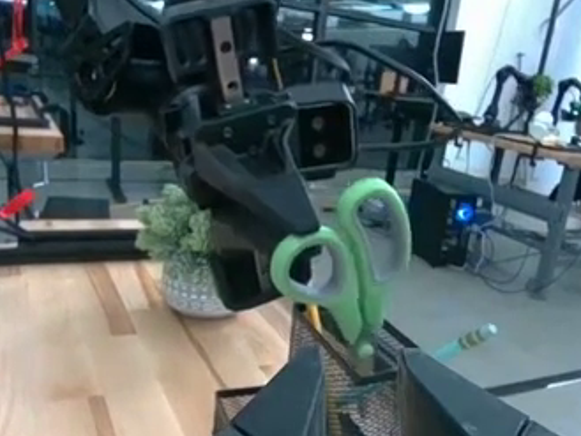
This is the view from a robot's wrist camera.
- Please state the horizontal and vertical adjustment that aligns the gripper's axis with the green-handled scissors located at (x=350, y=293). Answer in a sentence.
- Shift 0.4cm right and 5.7cm down.
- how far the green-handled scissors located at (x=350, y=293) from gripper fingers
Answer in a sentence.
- That's about 18.2cm.
